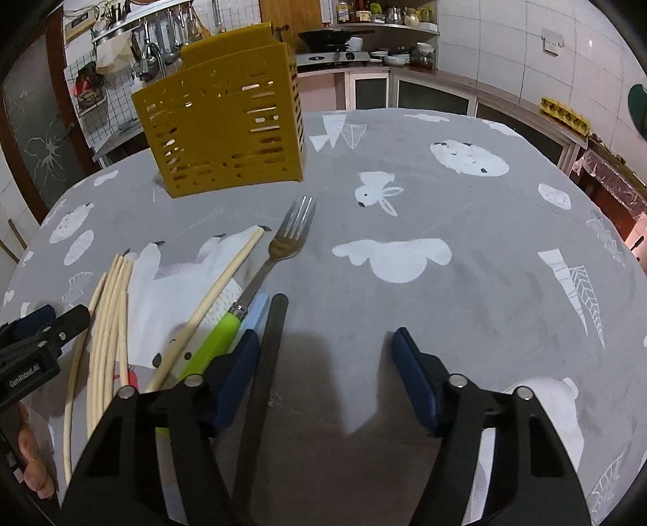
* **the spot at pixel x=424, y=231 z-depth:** 17.0 cm
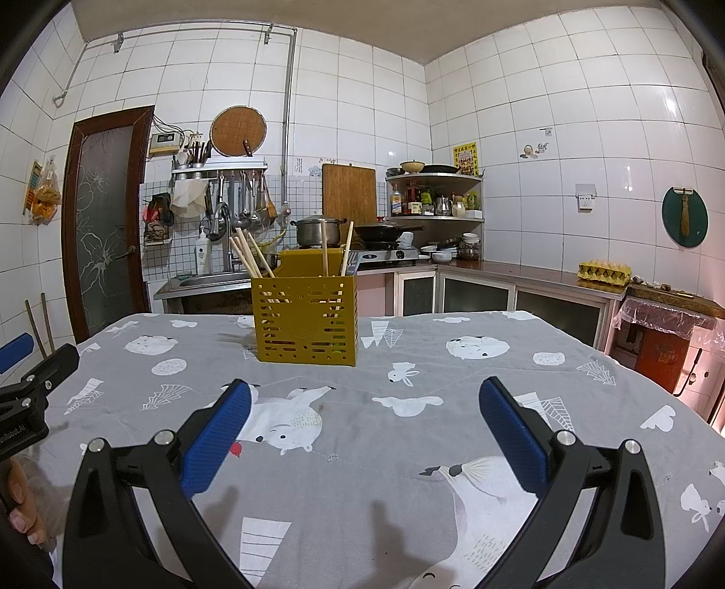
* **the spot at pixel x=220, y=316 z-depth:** 60.7 cm
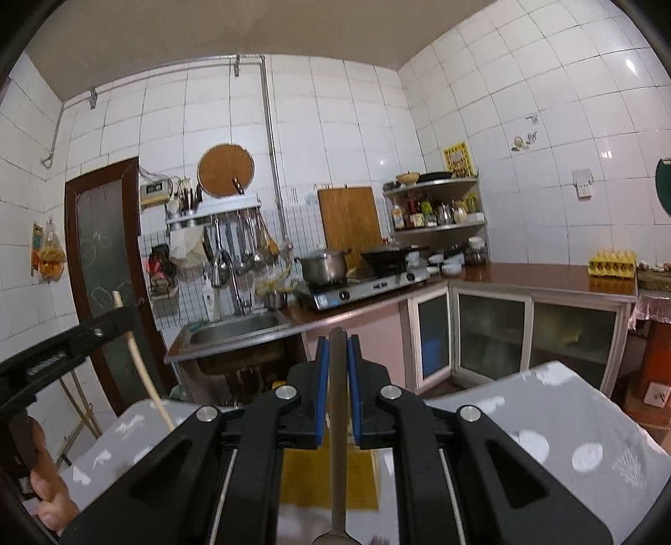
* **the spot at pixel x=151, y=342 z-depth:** 129.8 cm
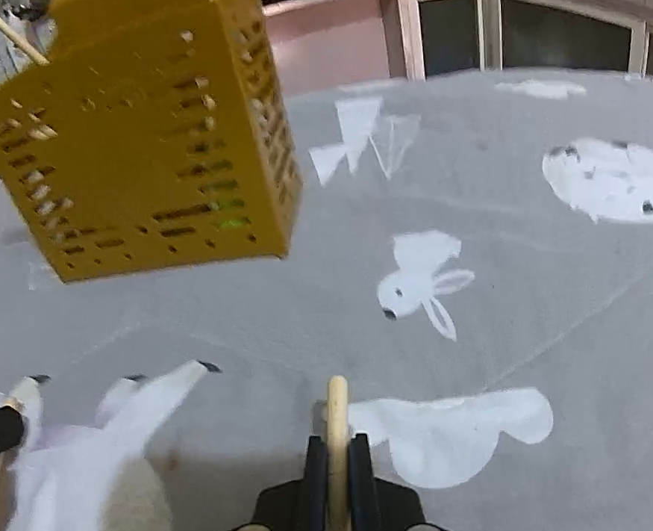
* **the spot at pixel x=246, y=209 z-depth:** 21.9 cm
